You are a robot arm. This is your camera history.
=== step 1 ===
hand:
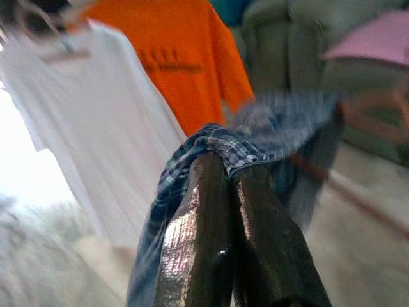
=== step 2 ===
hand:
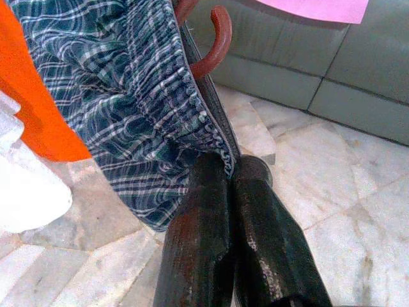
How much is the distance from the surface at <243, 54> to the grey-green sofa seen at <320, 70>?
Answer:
Looks like 25.7 cm.
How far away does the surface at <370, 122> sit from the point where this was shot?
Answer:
Estimated at 92.1 cm.
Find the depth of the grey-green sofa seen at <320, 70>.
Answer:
Estimated at 81.3 cm.
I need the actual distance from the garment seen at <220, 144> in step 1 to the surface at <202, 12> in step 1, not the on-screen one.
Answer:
It's about 59.8 cm.
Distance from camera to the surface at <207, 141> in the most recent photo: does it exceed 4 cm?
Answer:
yes
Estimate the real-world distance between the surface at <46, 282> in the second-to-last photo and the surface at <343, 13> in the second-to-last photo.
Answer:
That's roughly 138.9 cm.
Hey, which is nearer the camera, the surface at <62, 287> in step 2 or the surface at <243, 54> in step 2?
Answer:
Should be the surface at <62, 287> in step 2.
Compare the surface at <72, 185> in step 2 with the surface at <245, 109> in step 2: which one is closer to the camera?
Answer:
The surface at <72, 185> in step 2 is the nearer one.
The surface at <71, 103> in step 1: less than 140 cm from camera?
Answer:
yes
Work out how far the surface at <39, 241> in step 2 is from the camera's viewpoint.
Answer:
Close to 76.2 cm.
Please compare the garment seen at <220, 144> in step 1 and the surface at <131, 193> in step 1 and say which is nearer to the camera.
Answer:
The garment seen at <220, 144> in step 1 is nearer.
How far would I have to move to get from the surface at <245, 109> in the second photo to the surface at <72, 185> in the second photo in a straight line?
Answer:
The distance is about 72.3 cm.
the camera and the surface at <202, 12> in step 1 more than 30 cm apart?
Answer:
yes
